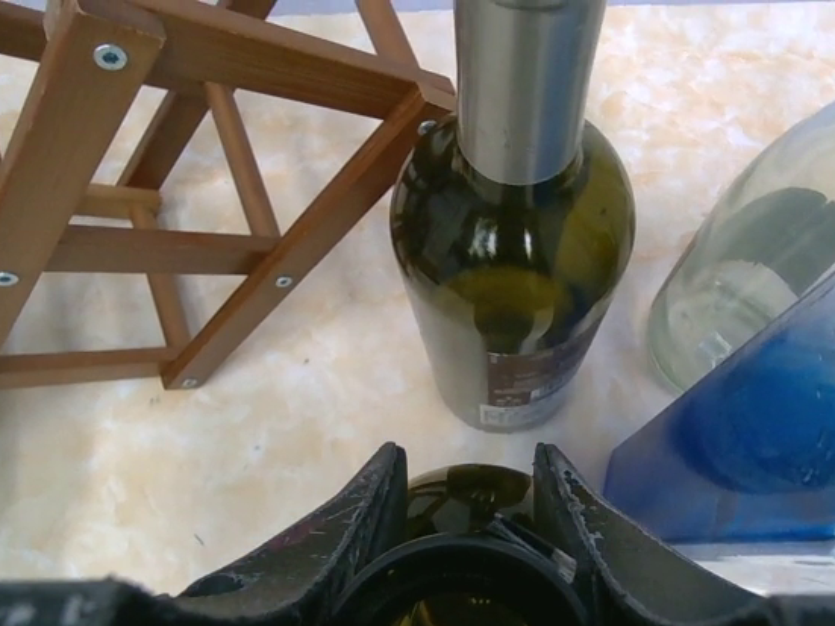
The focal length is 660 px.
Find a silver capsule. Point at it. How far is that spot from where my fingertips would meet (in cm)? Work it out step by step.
Where the fingertips would meet: pixel (475, 459), depth ≈ 14.9 cm
Silver capsule: pixel (526, 94), depth ≈ 12.7 cm
Forward = object depth − fingertip depth = 12.7 − 14.9 = -2.2 cm
Right of the fingertips ≈ 1.0 cm
Down from the fingertips ≈ -7.3 cm
Total distance = √(forward² + right² + down²) = √((-2.2)² + 1.0² + (-7.3)²) = 7.7 cm
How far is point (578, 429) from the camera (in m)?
0.36
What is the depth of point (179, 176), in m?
0.40
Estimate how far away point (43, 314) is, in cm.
38.0
